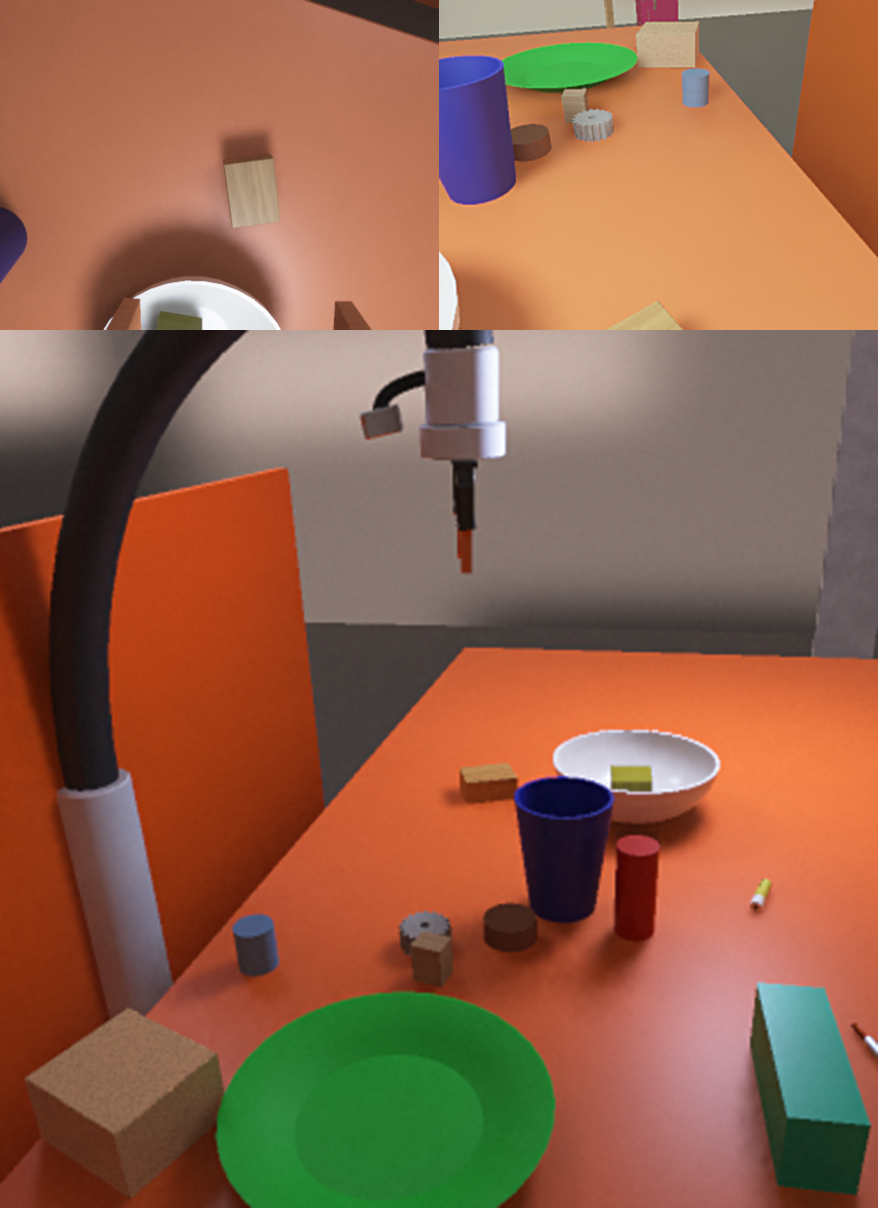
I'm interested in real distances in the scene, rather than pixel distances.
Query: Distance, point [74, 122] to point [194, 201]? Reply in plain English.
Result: I'd say 135 mm.
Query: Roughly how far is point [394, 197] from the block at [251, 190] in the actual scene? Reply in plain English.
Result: Close to 146 mm.
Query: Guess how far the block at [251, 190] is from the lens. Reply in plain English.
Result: I'd estimate 382 mm.
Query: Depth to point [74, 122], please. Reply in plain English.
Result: Maybe 394 mm.
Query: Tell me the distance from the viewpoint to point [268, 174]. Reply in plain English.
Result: About 380 mm.
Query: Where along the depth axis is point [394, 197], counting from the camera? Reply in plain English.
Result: Maybe 416 mm.
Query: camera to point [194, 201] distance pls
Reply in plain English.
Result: About 411 mm from the camera.
